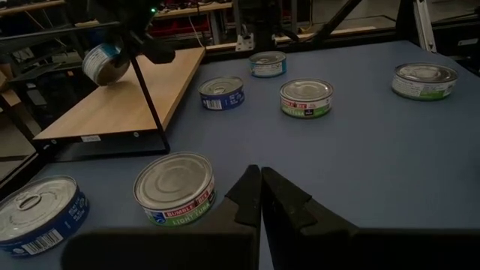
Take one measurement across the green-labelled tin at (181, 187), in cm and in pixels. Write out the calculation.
True size ≈ 8.0 cm
Edge pixels: (138, 202), (214, 177)
Size in the image = √((214 - 138)² + (202 - 177)²) = 80 px
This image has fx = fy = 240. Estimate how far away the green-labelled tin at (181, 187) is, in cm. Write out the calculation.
Depth = focal length · true size / size in the image = 240 · 8.0 / 80 = 24.0 cm
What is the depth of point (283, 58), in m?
0.53
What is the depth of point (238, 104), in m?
0.44
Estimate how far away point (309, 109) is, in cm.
37.0
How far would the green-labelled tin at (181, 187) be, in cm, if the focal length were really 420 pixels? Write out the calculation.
Depth = focal length · true size / size in the image = 420 · 8.0 / 80 = 42.0 cm
